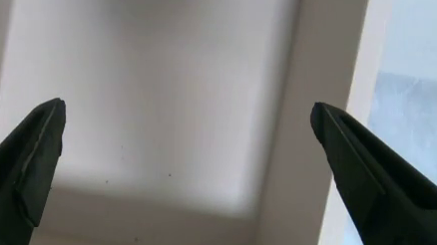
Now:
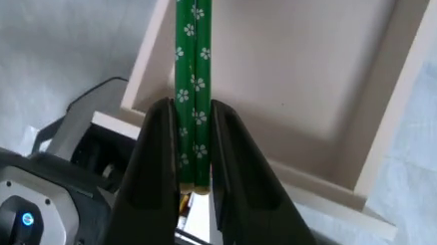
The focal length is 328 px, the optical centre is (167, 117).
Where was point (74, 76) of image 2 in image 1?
out of view
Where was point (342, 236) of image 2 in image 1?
out of view
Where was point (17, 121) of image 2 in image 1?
out of view
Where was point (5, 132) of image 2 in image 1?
out of view
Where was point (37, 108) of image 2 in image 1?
out of view
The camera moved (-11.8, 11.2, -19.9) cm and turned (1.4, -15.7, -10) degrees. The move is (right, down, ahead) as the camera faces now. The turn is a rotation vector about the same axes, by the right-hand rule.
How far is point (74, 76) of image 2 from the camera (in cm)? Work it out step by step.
Match in image 1: out of view, so can't triangulate
Depth ≈ 109.4 cm
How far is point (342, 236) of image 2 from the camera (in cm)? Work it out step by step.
Match in image 1: out of view, so can't triangulate
Depth ≈ 87.2 cm
